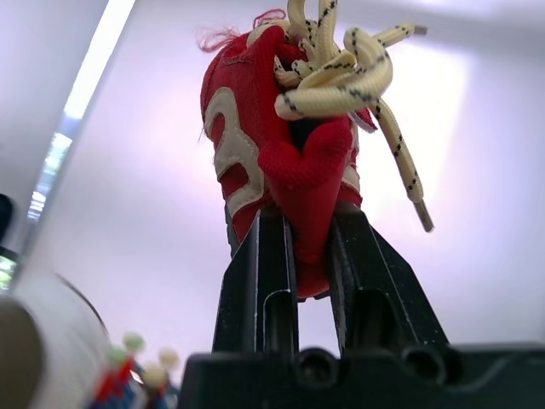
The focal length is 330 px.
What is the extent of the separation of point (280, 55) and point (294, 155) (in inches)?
1.81

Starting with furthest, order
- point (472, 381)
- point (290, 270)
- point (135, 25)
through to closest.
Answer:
point (135, 25), point (290, 270), point (472, 381)

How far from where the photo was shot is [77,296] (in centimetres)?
21.3

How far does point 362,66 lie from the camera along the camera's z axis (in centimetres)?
6.9

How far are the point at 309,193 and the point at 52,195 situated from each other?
4.043ft

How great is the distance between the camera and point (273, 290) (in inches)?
2.52

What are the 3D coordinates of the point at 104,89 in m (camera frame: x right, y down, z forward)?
(-0.541, -0.374, 1.069)

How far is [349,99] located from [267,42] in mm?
48

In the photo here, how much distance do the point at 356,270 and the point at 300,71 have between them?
5.5 centimetres

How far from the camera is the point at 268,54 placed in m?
0.101

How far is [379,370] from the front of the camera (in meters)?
0.047

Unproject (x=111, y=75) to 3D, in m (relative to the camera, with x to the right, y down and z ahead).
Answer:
(-0.515, -0.421, 1.068)

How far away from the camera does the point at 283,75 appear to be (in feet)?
0.316

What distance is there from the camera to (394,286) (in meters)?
0.064

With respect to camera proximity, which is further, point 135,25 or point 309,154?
point 135,25

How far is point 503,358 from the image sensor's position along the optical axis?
0.046m

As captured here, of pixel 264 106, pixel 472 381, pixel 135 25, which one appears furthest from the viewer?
pixel 135 25

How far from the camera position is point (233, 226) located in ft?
0.376

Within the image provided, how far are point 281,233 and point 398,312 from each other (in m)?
0.029

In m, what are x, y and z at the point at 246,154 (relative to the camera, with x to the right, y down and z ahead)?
(-0.008, -0.016, 0.106)

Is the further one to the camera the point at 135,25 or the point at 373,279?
the point at 135,25

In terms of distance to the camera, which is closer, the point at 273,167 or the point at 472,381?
the point at 472,381

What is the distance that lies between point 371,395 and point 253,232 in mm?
42
